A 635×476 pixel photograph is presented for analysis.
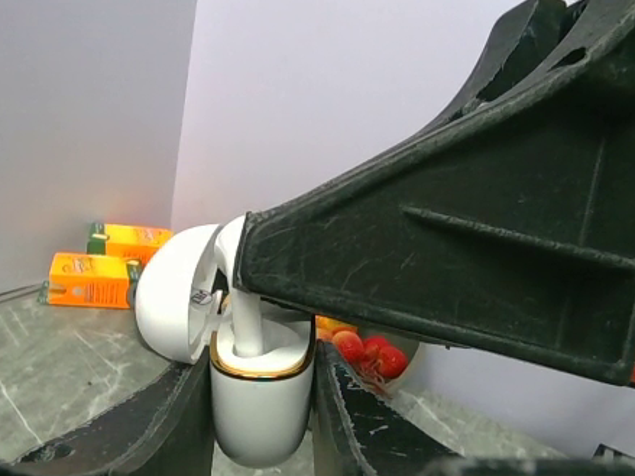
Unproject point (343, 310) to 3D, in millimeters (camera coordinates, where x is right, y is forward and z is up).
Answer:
(5, 107, -14)

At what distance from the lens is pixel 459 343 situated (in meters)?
0.114

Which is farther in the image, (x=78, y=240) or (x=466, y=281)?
(x=78, y=240)

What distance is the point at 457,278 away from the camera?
0.113 m

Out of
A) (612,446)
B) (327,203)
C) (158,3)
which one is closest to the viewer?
(327,203)

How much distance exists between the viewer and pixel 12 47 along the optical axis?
0.647 meters

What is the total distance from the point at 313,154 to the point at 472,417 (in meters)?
0.409

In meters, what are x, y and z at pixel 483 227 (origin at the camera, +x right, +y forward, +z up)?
(0.032, 0.113, 0.002)

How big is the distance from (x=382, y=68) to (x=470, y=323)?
67.0cm

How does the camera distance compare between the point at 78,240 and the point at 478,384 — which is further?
the point at 78,240

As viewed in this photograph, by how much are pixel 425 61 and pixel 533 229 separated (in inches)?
25.14

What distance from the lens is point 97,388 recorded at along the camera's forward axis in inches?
23.25

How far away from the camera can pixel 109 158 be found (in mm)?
815

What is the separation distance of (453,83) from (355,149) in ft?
0.495

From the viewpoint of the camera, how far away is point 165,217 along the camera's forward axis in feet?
3.126

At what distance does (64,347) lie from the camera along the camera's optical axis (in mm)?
645

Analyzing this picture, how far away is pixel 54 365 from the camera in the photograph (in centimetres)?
61.2

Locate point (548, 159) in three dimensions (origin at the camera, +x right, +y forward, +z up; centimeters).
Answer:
(4.7, 12.0, 1.6)

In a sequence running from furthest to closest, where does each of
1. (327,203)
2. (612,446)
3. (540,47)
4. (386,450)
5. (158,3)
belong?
(158,3) > (612,446) > (540,47) > (327,203) > (386,450)

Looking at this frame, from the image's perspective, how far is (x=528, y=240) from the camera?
11.4 cm

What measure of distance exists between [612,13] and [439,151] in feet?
0.158

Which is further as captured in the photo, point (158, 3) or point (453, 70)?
point (158, 3)

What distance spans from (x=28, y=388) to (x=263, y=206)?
0.424 meters
